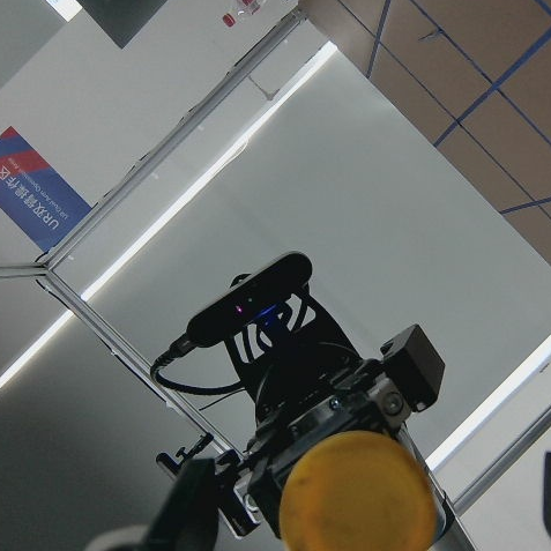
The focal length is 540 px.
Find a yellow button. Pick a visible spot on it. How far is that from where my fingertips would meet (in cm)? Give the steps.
Where the fingertips would meet: pixel (376, 467), depth ~ 16.0 cm
Yellow button: pixel (356, 493), depth ~ 12.9 cm
Forward = object depth - fingertip depth = 12.9 - 16.0 = -3.1 cm
Right of the fingertips ~ -0.7 cm
Down from the fingertips ~ -0.5 cm
Straight-line distance = sqrt(forward**2 + right**2 + down**2) = sqrt((-3.1)**2 + (-0.7)**2 + (-0.5)**2) = 3.2 cm
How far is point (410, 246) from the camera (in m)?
2.654
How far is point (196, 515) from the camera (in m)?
0.124
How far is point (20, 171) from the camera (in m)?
2.643
